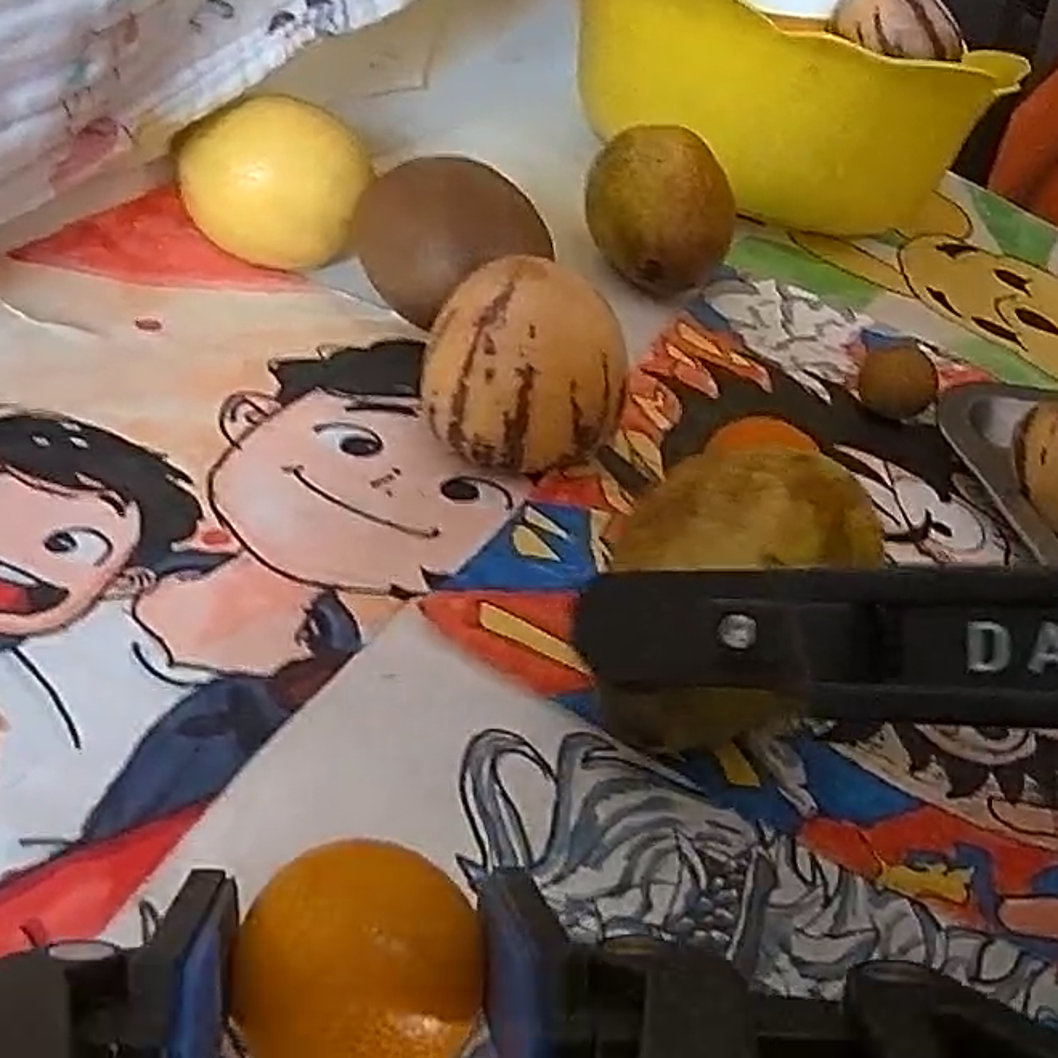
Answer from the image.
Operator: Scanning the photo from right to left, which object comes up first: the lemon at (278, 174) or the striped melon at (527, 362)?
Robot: the striped melon
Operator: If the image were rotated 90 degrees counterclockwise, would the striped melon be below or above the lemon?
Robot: above
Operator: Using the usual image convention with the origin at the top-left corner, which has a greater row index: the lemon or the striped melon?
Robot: the striped melon
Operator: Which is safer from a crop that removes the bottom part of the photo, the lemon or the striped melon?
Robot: the lemon
